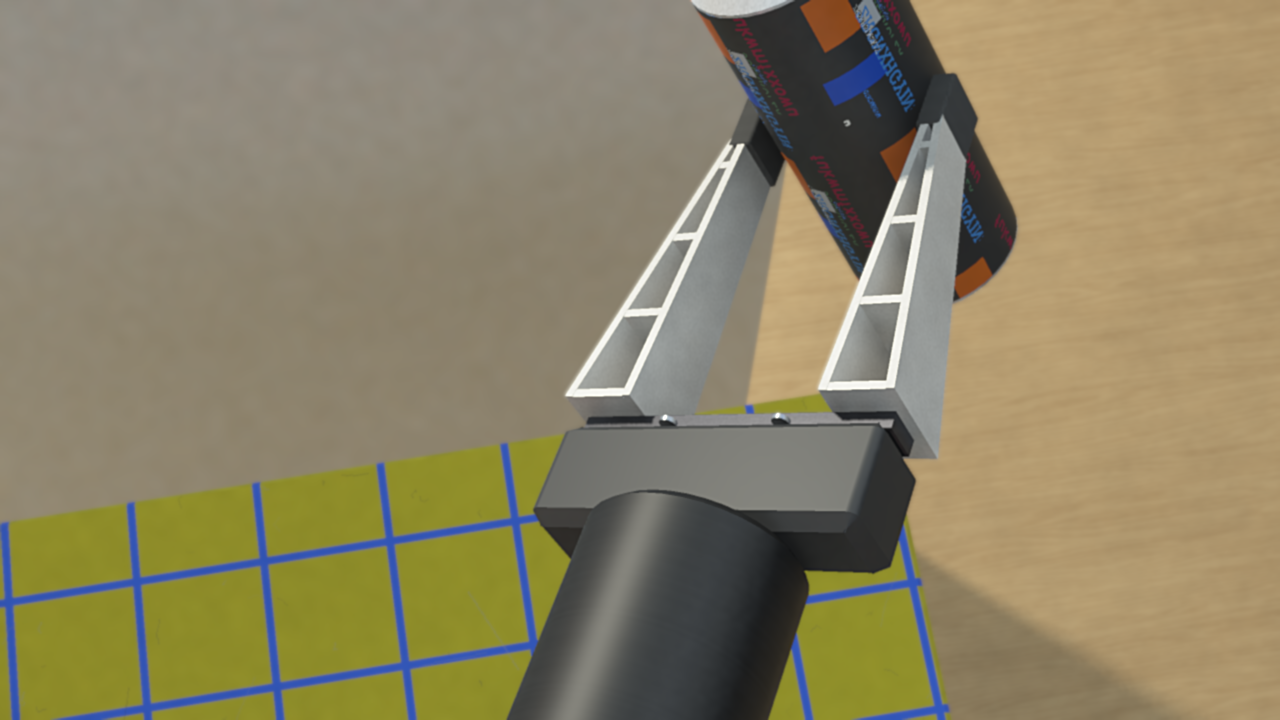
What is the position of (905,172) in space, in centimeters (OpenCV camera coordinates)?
(7.2, -5.1, 52.6)

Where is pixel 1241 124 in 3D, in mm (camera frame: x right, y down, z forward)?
(556, -218, 1791)

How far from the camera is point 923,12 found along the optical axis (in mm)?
1830

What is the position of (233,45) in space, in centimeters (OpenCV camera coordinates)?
(-18.4, -14.2, 87.7)

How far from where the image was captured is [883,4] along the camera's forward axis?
52.6 centimetres

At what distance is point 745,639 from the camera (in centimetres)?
45.1

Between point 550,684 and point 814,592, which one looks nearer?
point 550,684

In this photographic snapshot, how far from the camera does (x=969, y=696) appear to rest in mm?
1621

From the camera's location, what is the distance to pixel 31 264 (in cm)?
106.3

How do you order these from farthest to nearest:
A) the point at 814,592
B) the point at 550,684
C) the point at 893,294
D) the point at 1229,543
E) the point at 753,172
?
the point at 1229,543 > the point at 814,592 > the point at 753,172 > the point at 893,294 > the point at 550,684

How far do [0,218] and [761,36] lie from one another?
605mm

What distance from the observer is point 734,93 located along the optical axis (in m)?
1.006

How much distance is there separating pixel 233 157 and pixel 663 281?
48.6 centimetres

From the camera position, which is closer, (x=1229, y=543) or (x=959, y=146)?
(x=959, y=146)

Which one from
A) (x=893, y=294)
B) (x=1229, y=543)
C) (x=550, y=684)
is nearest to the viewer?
(x=550, y=684)

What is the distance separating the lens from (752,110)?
1.891 ft

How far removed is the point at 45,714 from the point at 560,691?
0.437 m

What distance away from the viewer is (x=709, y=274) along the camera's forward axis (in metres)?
0.550

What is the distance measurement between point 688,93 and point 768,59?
47.5 centimetres

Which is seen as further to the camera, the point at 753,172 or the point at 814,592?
the point at 814,592

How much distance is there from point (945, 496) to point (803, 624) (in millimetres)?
881

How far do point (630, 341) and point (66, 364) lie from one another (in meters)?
0.757

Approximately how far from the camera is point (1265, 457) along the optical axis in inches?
66.44
